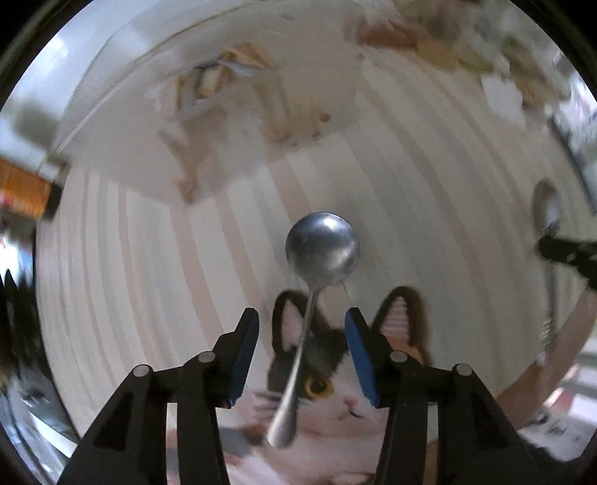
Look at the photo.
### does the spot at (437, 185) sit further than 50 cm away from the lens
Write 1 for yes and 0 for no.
0

